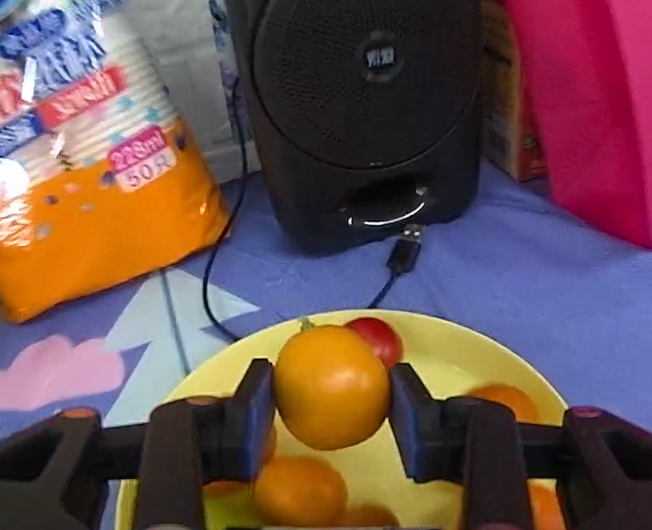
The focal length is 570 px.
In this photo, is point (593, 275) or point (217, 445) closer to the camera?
point (217, 445)

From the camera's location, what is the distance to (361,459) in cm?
22.1

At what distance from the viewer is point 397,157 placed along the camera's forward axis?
0.935 ft

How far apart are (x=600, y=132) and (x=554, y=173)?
2.00 inches

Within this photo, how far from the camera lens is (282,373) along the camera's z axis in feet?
0.472

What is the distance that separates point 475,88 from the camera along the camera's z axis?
0.277 m

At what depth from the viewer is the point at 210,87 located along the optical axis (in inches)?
14.58

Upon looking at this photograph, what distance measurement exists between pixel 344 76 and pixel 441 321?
122 mm

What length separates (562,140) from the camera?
0.285m

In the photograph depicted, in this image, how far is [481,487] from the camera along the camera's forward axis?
2.87 inches

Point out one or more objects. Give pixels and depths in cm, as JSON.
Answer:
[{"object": "orange", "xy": [331, 388], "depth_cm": 13.6}, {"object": "plate", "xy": [503, 357], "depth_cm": 23.1}]

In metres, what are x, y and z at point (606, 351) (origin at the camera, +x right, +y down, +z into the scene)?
(0.134, 0.043, 0.245)

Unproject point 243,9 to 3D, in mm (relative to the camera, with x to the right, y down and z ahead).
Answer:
(-37, -114, 232)

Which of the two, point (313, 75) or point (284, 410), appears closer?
point (284, 410)

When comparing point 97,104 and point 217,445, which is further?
point 97,104

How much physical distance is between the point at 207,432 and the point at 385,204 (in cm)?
22.3

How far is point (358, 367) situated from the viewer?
0.140 metres
